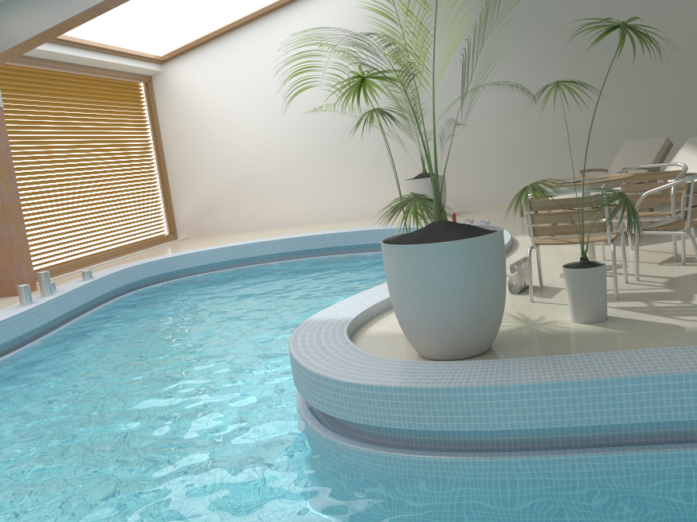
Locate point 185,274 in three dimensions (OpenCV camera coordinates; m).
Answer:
(-2.29, 0.19, 9.98)

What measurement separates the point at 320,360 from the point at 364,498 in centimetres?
98

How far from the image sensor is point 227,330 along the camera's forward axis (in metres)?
6.28

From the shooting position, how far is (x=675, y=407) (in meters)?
2.88

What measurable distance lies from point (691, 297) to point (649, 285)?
46cm

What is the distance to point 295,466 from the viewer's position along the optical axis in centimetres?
328

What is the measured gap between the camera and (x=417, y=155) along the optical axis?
12.0 m

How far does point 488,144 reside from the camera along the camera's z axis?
459 inches

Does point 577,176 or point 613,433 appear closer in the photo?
point 613,433

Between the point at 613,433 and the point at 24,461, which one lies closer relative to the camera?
the point at 613,433

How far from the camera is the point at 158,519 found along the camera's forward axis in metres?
2.97

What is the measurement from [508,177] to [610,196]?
8.12 meters

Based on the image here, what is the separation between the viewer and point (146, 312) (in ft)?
25.2

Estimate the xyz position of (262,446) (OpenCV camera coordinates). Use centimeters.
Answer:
(-43, 93, 357)

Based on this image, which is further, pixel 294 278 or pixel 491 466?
pixel 294 278

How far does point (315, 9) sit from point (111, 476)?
1003 cm

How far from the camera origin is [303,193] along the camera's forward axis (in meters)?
12.6

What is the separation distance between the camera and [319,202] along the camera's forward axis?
493 inches

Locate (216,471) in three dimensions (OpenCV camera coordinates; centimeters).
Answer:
(-62, 99, 335)

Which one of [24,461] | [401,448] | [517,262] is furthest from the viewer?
[517,262]

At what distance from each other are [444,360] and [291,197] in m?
9.18

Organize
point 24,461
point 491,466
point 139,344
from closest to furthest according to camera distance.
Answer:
point 491,466 < point 24,461 < point 139,344

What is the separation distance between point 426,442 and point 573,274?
1.40m
